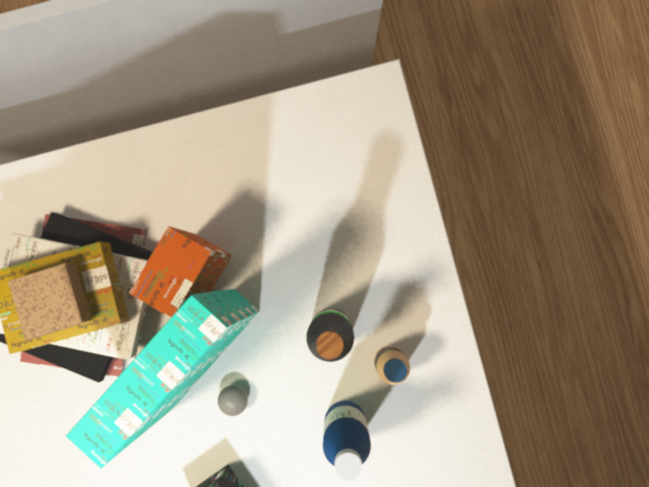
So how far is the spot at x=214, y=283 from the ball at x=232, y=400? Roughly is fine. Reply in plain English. Straight-line distance, the spot at x=214, y=283 to the ball at x=232, y=400: 0.17 metres.
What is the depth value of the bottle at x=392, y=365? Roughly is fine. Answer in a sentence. The z-distance from the camera to the bottle at x=392, y=365 is 0.88 metres.
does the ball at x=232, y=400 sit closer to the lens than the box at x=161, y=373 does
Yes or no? No
